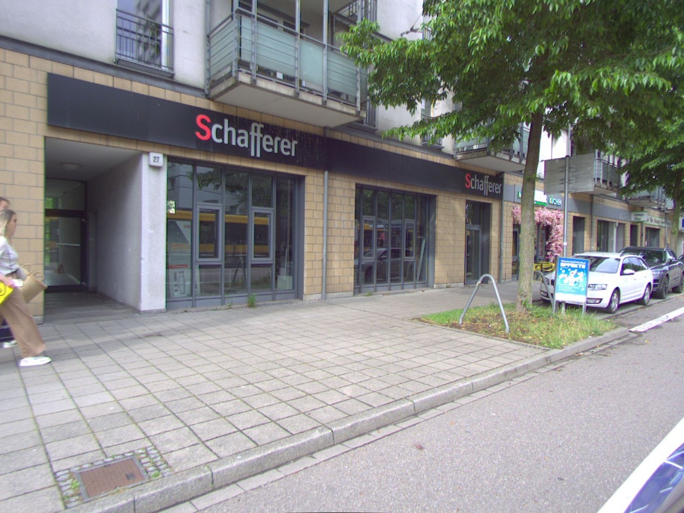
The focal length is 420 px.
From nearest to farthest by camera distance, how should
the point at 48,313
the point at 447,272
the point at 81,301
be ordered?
the point at 48,313 → the point at 81,301 → the point at 447,272

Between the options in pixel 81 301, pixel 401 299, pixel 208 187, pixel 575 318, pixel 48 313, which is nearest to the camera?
pixel 48 313

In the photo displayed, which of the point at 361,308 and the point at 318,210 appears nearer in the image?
the point at 361,308

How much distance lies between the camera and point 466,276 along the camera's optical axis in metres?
15.7

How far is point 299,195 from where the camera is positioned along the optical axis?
34.9 ft

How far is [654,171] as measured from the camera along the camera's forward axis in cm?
2027

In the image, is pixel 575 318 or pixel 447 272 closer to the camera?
pixel 575 318

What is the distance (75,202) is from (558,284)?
46.5 ft

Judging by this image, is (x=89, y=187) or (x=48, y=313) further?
(x=89, y=187)

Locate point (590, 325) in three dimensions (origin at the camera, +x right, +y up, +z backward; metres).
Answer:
(4.51, -1.21, -7.79)

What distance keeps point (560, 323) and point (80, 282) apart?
12.0 meters

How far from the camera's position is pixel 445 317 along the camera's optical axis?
329 inches

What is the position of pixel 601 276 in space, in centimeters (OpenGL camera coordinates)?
(653, -48, -1075)

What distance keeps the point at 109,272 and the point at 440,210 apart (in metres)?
9.71

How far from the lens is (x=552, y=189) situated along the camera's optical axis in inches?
368

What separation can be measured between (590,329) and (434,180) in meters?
6.85

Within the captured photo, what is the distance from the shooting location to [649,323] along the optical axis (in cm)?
929

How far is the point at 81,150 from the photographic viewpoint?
7895mm

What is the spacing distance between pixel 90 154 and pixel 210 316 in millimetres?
3869

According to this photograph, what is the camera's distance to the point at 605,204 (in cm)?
2370

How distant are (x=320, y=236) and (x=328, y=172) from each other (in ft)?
5.10

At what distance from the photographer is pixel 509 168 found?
626 inches

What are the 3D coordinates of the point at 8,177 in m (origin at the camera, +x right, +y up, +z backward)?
(-5.19, 1.19, -6.54)
